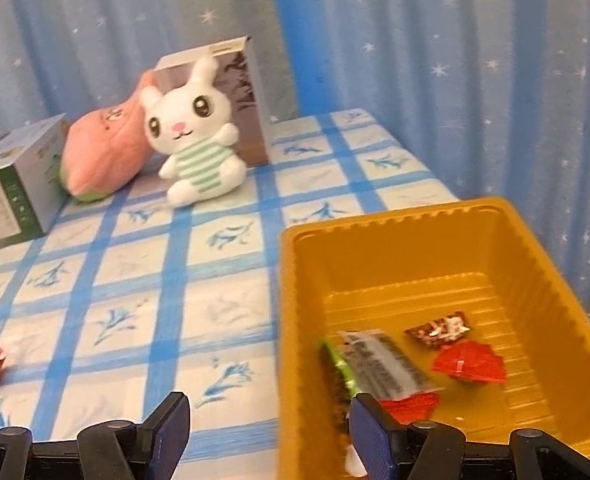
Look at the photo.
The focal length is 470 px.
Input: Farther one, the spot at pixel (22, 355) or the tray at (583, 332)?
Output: the spot at pixel (22, 355)
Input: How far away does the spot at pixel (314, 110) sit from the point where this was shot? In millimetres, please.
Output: around 908 millimetres
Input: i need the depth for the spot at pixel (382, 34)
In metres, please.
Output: around 0.797 metres
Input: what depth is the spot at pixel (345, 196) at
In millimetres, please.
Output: around 595 millimetres
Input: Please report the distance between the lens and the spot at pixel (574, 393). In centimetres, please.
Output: around 27.4 centimetres
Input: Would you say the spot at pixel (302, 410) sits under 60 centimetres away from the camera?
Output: yes
